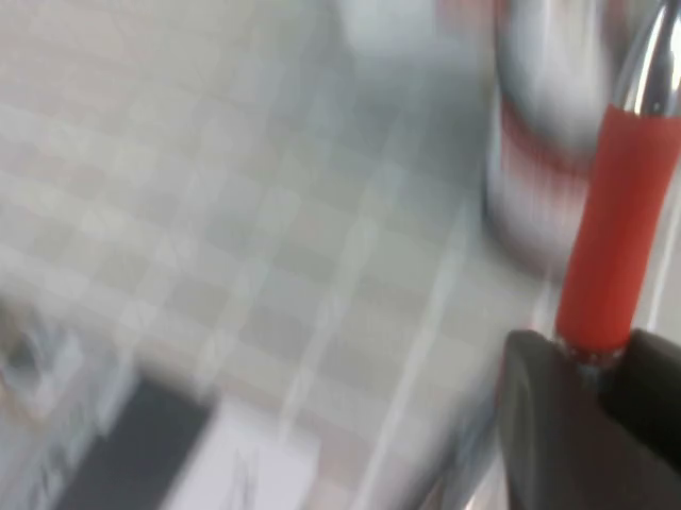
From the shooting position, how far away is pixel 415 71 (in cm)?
38.8

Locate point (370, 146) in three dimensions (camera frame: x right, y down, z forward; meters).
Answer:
(0.023, -0.069, 0.379)

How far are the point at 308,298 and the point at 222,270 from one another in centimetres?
5.3

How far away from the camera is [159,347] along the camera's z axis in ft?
1.116

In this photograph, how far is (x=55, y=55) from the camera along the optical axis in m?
0.451

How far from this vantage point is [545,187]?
27.4cm

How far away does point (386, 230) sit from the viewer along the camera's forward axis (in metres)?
0.355

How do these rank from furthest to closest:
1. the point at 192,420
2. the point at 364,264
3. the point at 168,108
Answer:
the point at 168,108, the point at 364,264, the point at 192,420

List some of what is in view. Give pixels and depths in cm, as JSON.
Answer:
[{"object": "pen", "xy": [615, 223], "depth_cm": 9.3}, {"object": "holder", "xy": [537, 159], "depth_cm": 26.5}]

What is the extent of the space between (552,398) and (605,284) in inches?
1.08

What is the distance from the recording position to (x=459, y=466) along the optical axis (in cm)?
28.8

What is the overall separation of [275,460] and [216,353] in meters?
0.066

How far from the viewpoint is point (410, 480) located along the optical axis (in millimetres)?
293

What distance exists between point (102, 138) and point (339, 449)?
0.824 feet

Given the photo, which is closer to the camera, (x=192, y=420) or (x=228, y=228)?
(x=192, y=420)

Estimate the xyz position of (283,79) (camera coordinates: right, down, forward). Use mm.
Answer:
(-31, -117, 409)

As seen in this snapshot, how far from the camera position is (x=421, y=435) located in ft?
0.997

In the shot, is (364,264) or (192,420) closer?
(192,420)
